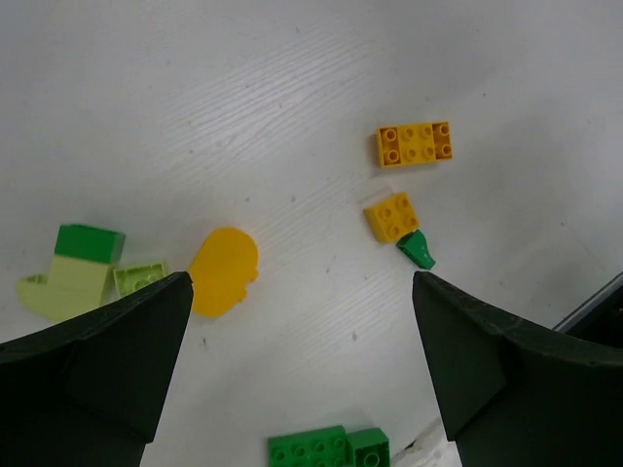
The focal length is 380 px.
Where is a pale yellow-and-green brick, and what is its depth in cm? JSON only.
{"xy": [73, 272], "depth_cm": 23.2}
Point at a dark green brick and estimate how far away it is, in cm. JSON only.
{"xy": [326, 449], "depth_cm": 30.3}
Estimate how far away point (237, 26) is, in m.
0.279
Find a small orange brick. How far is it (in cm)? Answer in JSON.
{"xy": [392, 216], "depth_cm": 29.8}
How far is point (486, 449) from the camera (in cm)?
8.8
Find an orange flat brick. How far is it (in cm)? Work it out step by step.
Position in the image: (415, 144)
Endpoints: (412, 123), (416, 165)
Size in the image = √((416 - 412)² + (165 - 123)²) = 42 px
Real size ≈ 3.3 cm
Depth = focal length × real size / size in the image = 380 × 3.3 / 42 = 29.9 cm
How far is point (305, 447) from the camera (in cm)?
29.7
